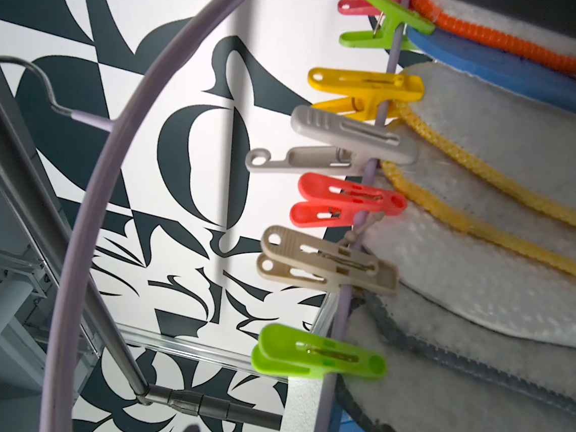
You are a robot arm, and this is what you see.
Pixel <80, 123> and pixel <233, 429>: which one is nearer to the camera? Answer: pixel <80, 123>
Pixel <225, 125> and pixel <202, 259>: which one is nearer to the camera? Answer: pixel <225, 125>
Pixel <359, 154> and pixel <9, 20>: which one is nearer to the camera? Answer: pixel <359, 154>
From where this photo was taken, how far away is pixel <406, 84>? Answer: 16.8 cm
